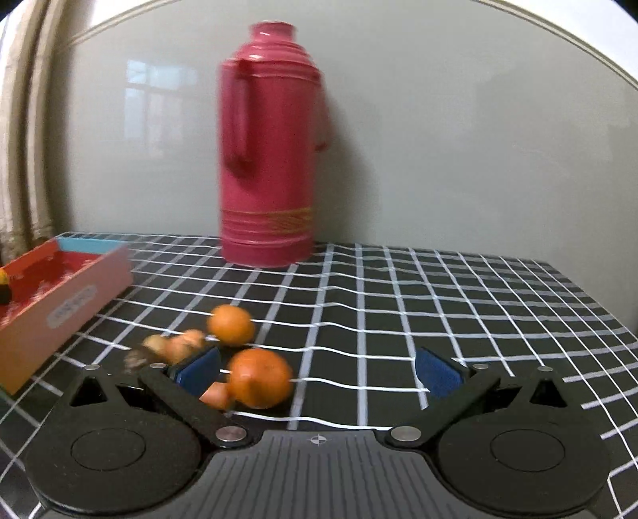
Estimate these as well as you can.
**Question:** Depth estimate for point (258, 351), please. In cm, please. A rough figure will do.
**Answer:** Estimated at 20 cm.

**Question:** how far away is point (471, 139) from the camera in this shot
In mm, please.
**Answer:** Approximately 445 mm.

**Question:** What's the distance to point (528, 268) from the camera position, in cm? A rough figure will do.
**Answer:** Point (528, 268) sits about 46 cm away.

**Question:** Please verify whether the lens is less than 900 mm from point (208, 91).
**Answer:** Yes.

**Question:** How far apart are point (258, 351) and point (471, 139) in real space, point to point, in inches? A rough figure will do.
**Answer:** They're about 20 in apart.

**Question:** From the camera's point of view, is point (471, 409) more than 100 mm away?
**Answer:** No.

